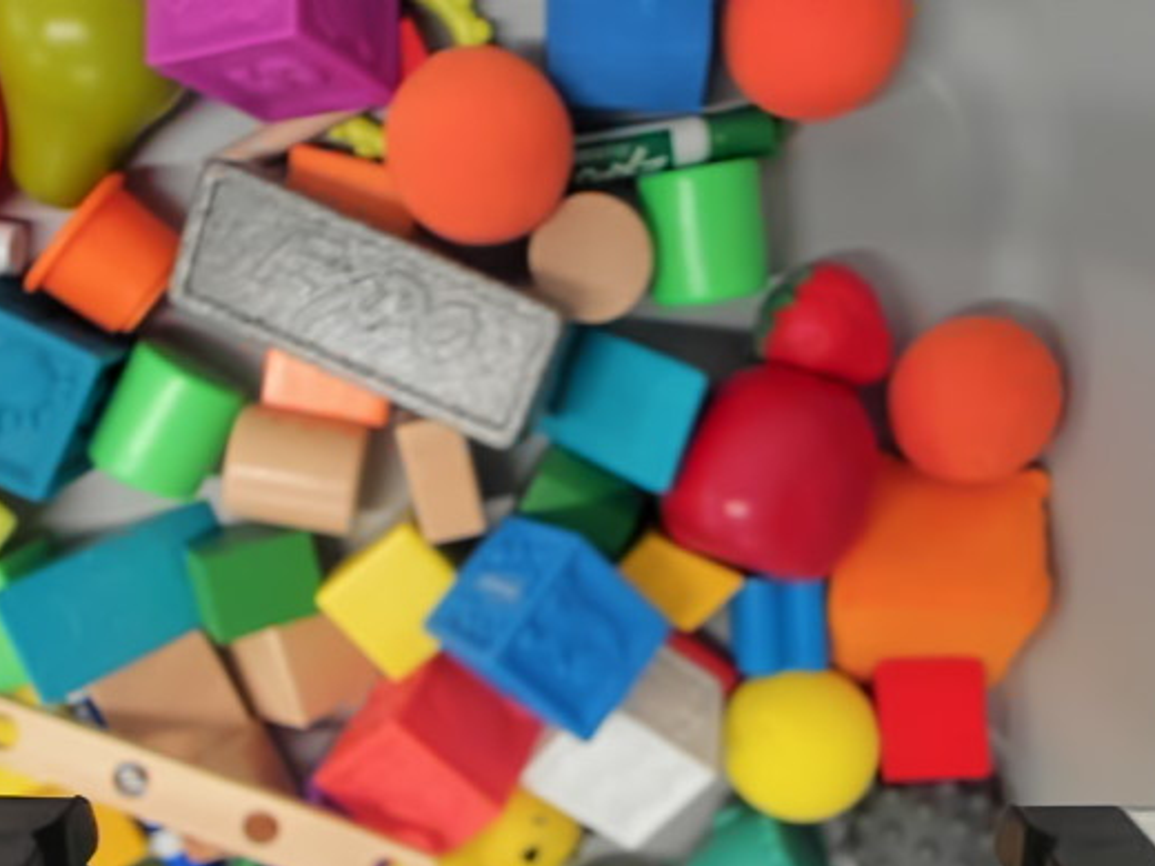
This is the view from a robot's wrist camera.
The yellow ball located at 805,738 has a width of 0.057 m.
Looking through the camera, the yellow ball located at 805,738 is about 0.424 m away.
